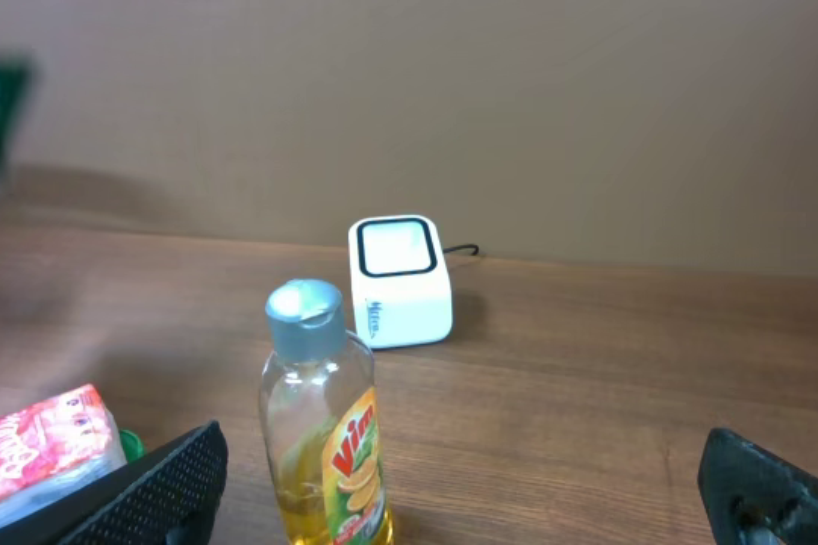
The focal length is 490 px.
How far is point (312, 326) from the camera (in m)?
0.197
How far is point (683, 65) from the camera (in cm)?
50.6
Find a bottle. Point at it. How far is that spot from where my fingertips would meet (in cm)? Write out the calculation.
Where the fingertips would meet: at (462, 451), depth ≈ 9.5 cm
Bottle: at (318, 403), depth ≈ 20.7 cm
Forward = object depth - fingertip depth = 20.7 - 9.5 = 11.2 cm
Right of the fingertips ≈ -6.1 cm
Down from the fingertips ≈ 2.1 cm
Straight-line distance = √(forward² + right² + down²) = √(11.2² + (-6.1)² + 2.1²) = 12.9 cm
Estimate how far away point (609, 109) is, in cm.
53.8
